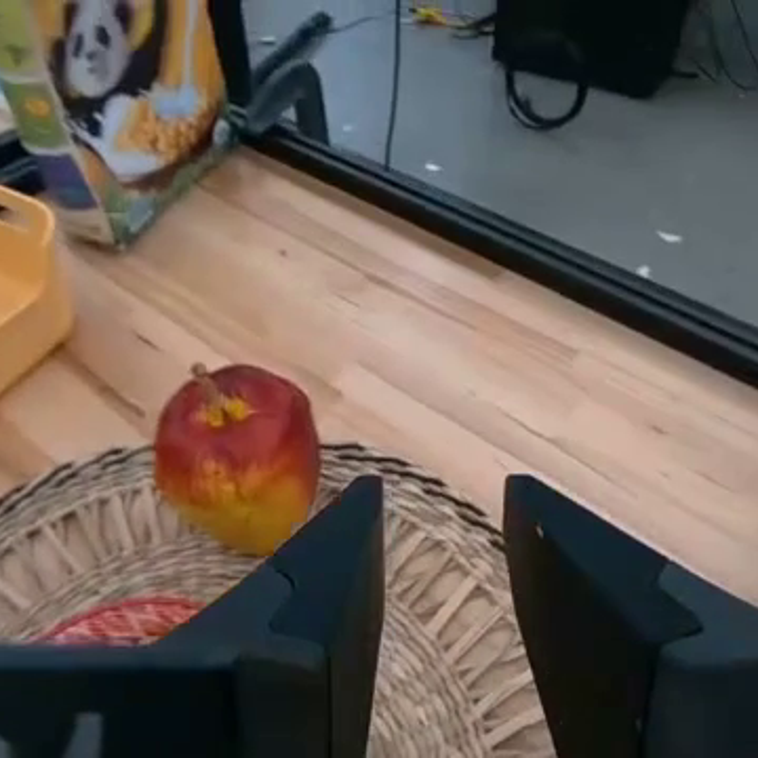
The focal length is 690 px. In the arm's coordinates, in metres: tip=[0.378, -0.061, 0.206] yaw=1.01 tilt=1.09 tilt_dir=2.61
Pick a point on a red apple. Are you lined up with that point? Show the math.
Red apple: pixel (234, 455)
Where the gripper would land if lowered vertically: below the picture
Offset right in the picture ≈ -0.080 m
Offset up in the picture ≈ 0.105 m
Picture right, in the arm's axes = (cos(yaw), sin(yaw)) = (cos(1.01), sin(1.01)) = (0.532, 0.847)
Picture up, in the arm's axes = (-sin(yaw), cos(yaw)) = (-0.847, 0.532)
Move = offset right * picture right + offset up * picture up = -0.080 * (0.532, 0.847) + 0.105 * (-0.847, 0.532) = (-0.131, -0.012) m
Goal = tip + move = (0.378, -0.061) + (-0.131, -0.012) = (0.247, -0.073) m
Distance to move = sqrt((-0.131)^2 + (-0.012)^2) = 0.132 m
Lined up (within 0.02 m)? 0.132 >= 0.02, so no
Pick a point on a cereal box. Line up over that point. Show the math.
Cereal box: pixel (108, 106)
Where the gripper would land if lowered vertically: below the picture
Offset right in the picture ≈ -0.200 m
Offset up in the picture ≈ 0.371 m
Picture right, in the arm's axes = (cos(yaw), sin(yaw)) = (cos(1.01), sin(1.01)) = (0.532, 0.847)
Picture up, in the arm's axes = (-sin(yaw), cos(yaw)) = (-0.847, 0.532)
Move = offset right * picture right + offset up * picture up = -0.200 * (0.532, 0.847) + 0.371 * (-0.847, 0.532) = (-0.421, 0.028) m
Goal = tip + move = (0.378, -0.061) + (-0.421, 0.028) = (-0.043, -0.033) m
Distance to move = sqrt((-0.421)^2 + 0.028^2) = 0.422 m
Lined up before moving (within 0.02 m)? 0.422 >= 0.02, so no
